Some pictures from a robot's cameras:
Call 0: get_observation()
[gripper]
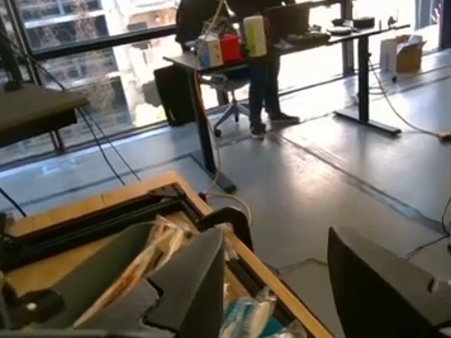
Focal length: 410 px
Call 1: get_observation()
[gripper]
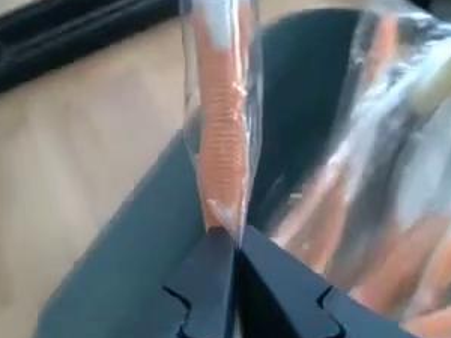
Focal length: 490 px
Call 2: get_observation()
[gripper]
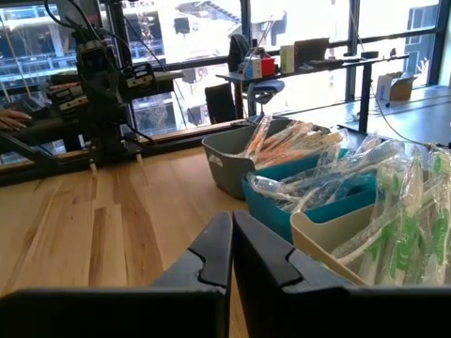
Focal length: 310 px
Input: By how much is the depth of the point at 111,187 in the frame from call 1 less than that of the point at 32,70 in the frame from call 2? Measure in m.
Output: 2.92 metres
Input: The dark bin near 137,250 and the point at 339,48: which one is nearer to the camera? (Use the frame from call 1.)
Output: The dark bin near 137,250
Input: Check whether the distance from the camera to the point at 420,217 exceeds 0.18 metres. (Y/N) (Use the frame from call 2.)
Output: Y
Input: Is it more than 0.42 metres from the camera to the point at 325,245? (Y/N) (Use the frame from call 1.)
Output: N
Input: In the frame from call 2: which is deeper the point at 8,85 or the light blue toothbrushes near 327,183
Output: The point at 8,85
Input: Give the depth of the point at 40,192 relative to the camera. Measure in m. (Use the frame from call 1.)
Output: 0.28 metres
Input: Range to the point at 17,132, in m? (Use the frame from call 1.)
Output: 0.32 metres
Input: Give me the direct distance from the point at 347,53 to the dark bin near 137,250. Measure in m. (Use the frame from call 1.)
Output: 0.12 metres
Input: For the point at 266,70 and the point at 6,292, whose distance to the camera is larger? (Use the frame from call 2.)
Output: The point at 266,70
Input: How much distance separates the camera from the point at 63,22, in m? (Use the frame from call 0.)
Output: 3.37 metres
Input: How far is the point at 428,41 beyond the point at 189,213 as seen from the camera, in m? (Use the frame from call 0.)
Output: 4.25 metres
